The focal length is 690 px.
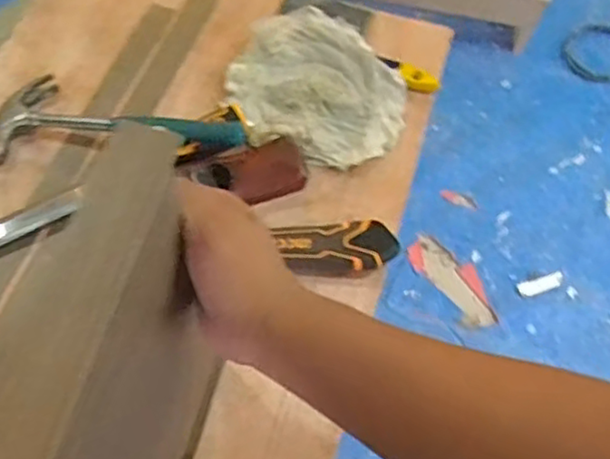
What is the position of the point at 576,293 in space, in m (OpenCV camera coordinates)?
(0.574, 0.135, 1.466)

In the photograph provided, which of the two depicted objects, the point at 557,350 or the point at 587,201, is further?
the point at 587,201

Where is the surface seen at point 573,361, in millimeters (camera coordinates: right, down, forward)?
(547, 269, 1412)

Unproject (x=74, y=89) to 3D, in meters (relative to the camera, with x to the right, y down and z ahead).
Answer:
(-0.236, -0.144, 0.704)

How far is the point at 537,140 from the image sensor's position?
1680 millimetres

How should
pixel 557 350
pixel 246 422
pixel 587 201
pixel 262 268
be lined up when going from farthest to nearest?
pixel 587 201 > pixel 557 350 > pixel 246 422 > pixel 262 268

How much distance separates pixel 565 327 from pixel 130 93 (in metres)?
1.068

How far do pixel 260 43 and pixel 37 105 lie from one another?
235 millimetres

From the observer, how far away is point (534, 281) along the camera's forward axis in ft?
4.826

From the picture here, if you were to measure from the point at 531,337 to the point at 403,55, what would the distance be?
2.795ft

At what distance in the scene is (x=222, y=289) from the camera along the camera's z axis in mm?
375

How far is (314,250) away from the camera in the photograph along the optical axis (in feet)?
2.006

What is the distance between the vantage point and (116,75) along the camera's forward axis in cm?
72.2

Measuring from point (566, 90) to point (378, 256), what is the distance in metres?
1.360

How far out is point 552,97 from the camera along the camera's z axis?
175.4cm

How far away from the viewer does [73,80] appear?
2.324ft

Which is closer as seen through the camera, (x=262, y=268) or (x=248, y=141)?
(x=262, y=268)

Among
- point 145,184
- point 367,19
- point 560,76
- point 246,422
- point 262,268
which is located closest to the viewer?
point 145,184

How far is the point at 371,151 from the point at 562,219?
102.3 cm

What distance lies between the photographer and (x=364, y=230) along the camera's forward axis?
62.1 cm

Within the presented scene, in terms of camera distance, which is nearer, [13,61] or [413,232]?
[13,61]

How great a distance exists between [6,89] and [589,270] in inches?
48.93

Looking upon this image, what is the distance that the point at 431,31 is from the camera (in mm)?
757
